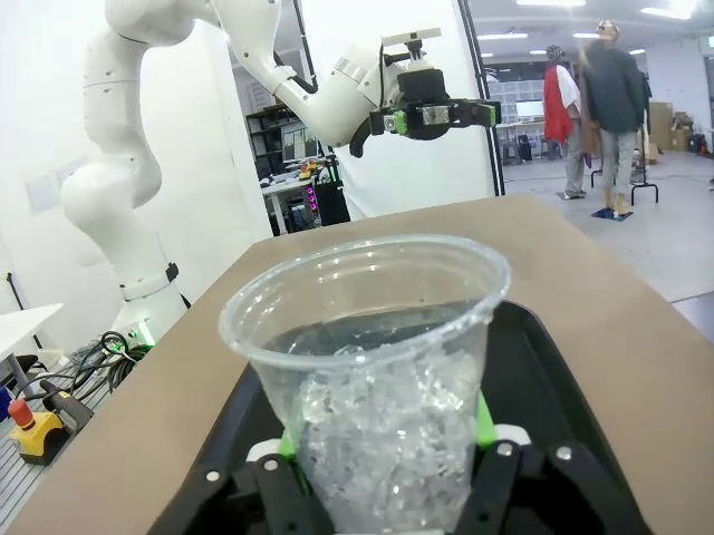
The iced cup at (368, 369) sits 0.08m from the camera.
The spot at pixel (297, 156) sits 3.14m from the camera.
The spot at pixel (36, 256) sits 1.85m from the camera.
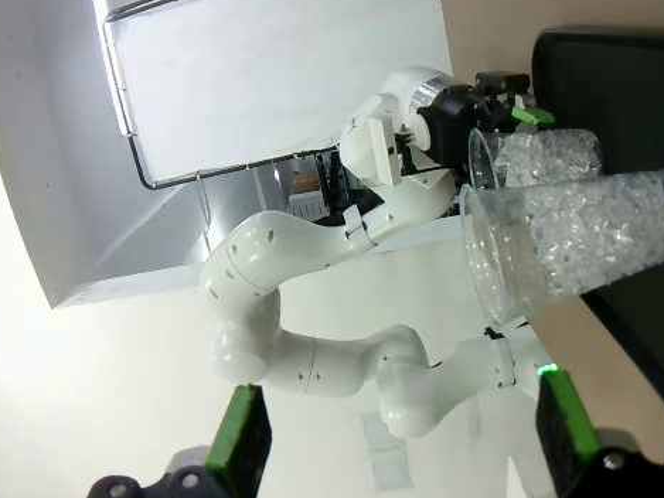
The spot at pixel (210, 119) sits 2.34m from the camera.
The tray at (661, 344) sits 0.34m from the camera.
The spot at pixel (620, 3) sits 0.30m from the camera.
